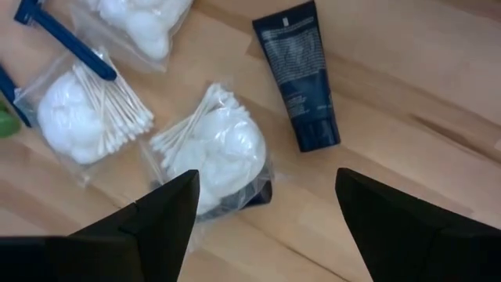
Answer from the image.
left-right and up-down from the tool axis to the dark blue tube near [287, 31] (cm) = 1.7 right, 6.4 up
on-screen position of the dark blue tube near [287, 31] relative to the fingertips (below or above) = above
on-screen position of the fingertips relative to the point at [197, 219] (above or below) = above
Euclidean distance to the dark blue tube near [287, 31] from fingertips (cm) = 12.3
